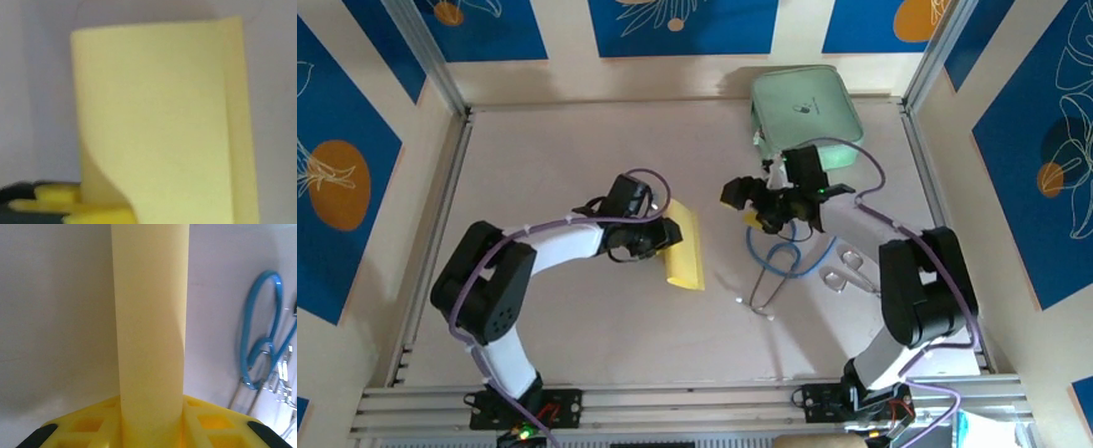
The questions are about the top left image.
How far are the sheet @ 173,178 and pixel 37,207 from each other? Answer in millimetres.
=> 68mm.
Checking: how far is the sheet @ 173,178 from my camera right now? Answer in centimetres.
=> 20.5cm.
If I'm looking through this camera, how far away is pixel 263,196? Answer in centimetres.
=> 20.2cm.
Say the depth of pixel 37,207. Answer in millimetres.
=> 203mm.
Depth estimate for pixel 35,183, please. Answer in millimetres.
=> 254mm.
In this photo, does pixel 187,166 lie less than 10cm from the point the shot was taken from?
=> No.
